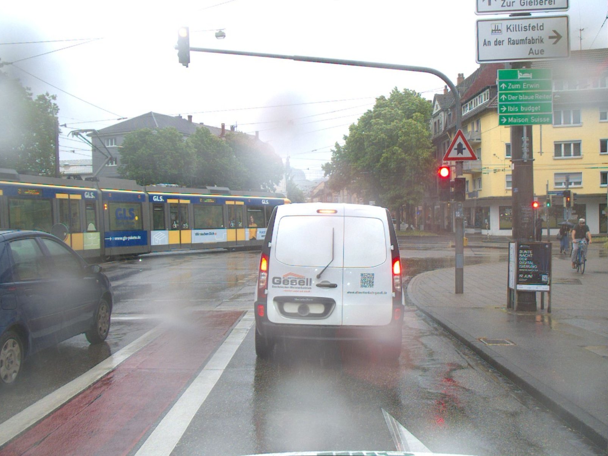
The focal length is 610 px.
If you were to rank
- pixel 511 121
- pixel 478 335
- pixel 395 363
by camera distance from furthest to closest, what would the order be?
pixel 511 121 → pixel 478 335 → pixel 395 363

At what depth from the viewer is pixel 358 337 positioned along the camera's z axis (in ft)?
22.2

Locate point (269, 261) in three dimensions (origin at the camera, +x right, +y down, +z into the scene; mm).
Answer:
(-387, 356, 6957)

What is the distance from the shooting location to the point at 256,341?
6.78 metres

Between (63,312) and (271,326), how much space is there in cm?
230

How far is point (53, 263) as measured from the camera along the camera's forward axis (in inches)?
269

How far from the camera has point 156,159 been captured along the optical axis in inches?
3011

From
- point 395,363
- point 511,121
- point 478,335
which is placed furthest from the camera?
point 511,121

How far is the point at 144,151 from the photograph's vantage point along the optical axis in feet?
251

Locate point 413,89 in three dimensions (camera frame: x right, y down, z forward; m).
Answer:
(2.13, -2.57, 11.86)

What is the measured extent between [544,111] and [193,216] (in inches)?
900

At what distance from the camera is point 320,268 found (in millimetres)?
6839

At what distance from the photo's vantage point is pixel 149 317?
34.8 feet

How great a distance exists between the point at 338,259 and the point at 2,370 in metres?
3.41

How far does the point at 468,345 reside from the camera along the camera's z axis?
8054mm

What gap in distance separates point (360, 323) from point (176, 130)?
76.6 metres

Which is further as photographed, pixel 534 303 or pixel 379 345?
pixel 534 303

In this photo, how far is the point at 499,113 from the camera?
11089 millimetres

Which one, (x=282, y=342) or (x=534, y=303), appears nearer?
(x=282, y=342)

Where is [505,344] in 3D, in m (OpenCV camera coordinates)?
(2.59, 1.43, 7.78)

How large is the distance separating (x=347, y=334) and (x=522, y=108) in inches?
256

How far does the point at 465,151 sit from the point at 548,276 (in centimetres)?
427

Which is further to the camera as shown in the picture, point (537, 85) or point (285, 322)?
point (537, 85)
